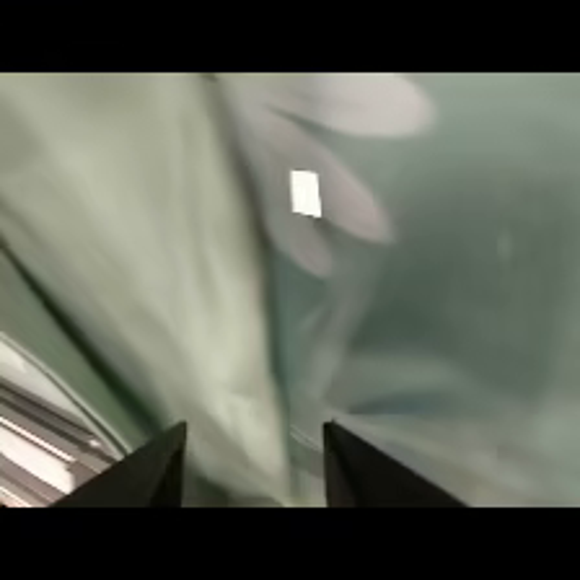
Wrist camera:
> The point at column 384, row 286 and the point at column 457, row 488: which one is nearer to the camera?
point at column 384, row 286
> Depth estimate for the point at column 392, row 208, please. In centimeters, please.
11.6
> distance from camera to the point at column 521, row 133 in centimeters?
9.4
> What's the camera's distance to the point at column 501, row 104 in centimeters?
9.3
> Camera distance of the point at column 503, row 190 in centimeters?
10.2
> Compute the depth of the point at column 503, row 203 in camera coordinates. In centimeters, please.
10.3
